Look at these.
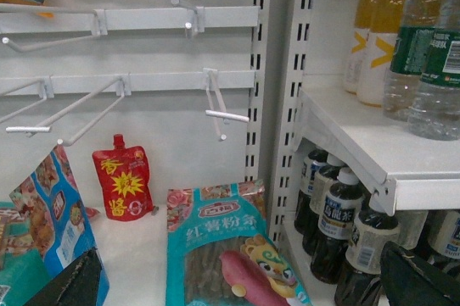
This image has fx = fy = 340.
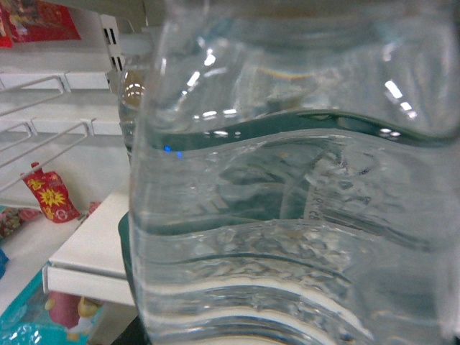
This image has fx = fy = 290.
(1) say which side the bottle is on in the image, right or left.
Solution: Left
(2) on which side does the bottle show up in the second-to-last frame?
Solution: Right
